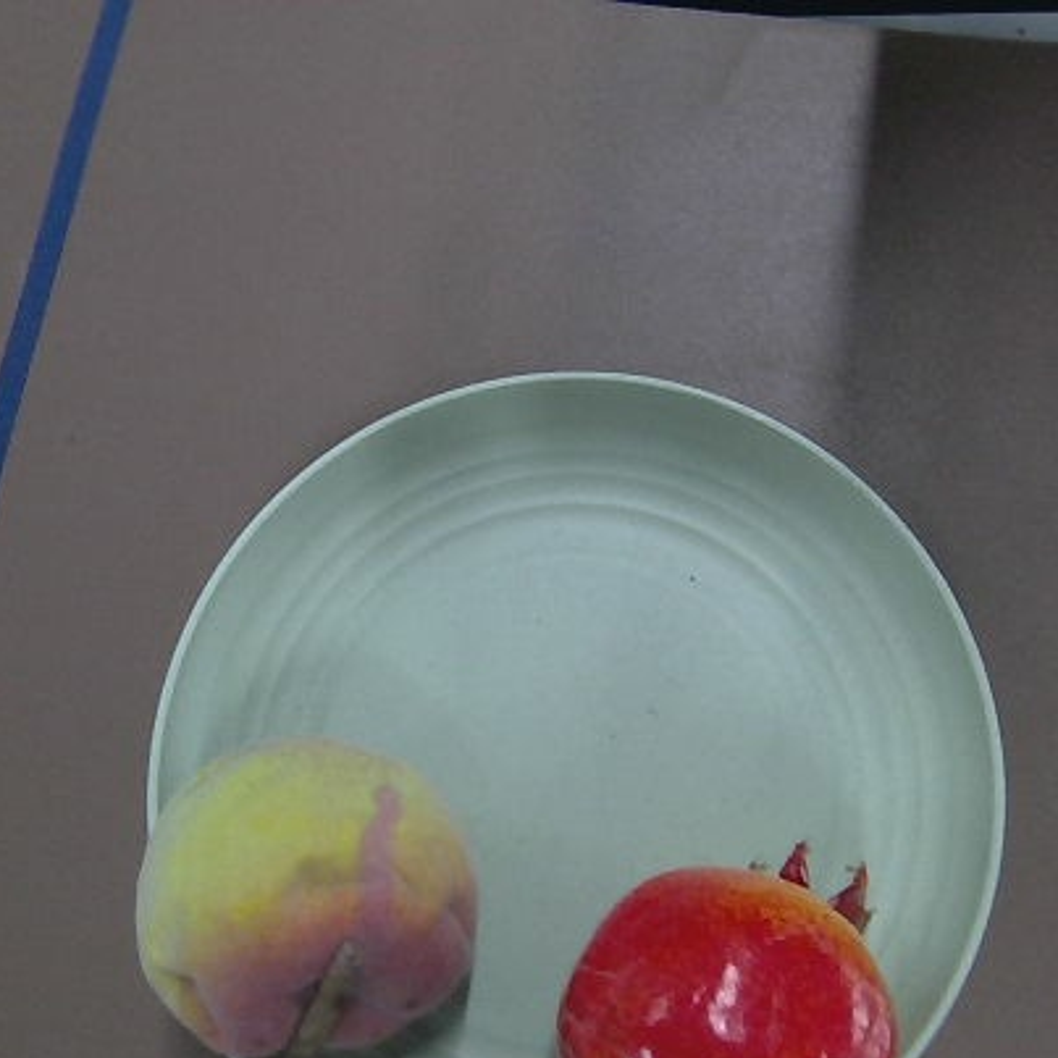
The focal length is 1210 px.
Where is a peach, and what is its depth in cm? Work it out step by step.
Position in the image: (308, 872)
Opposite edges: (137, 900), (476, 900)
Size in the image = 476 - 137 = 339 px
Physical size ~ 8.0 cm
Depth = focal length * physical size / size in the image = 1210 * 8.0 / 339 = 28.6 cm
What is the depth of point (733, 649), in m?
0.347
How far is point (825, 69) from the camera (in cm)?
38.2
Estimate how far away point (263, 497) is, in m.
0.375
